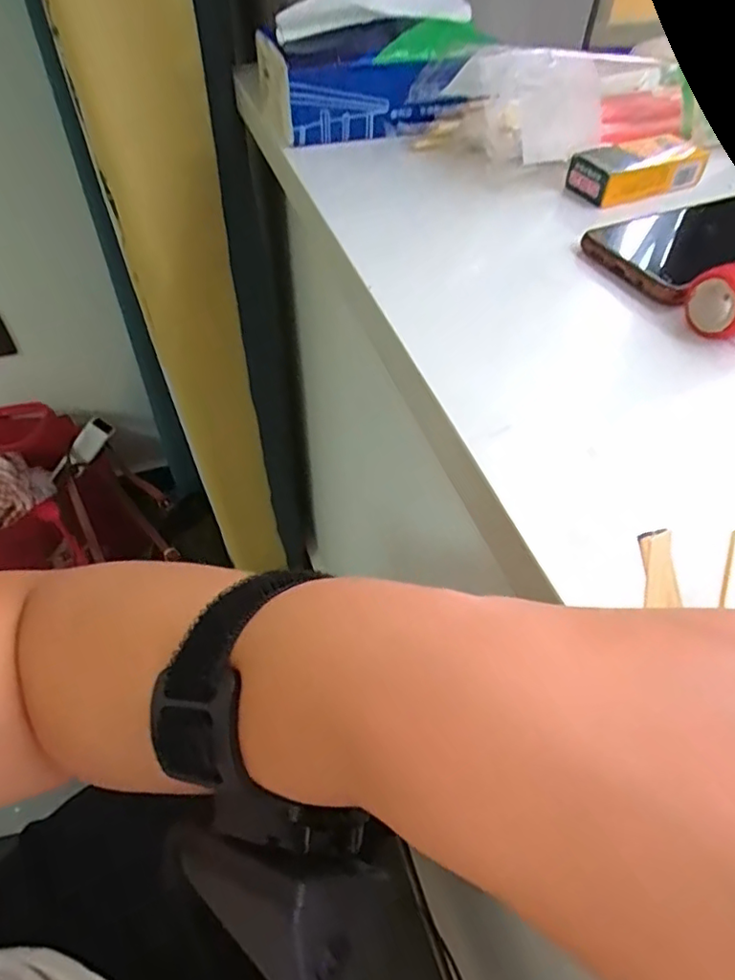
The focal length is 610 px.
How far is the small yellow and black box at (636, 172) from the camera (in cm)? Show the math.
Edges: (565, 188), (708, 153)
Physical size ~ 10.4 cm
Size in the image = sqrt((708 - 565)**2 + (188 - 153)**2) = 147 px
Depth = focal length * physical size / size in the image = 610 * 10.4 / 147 = 43.2 cm
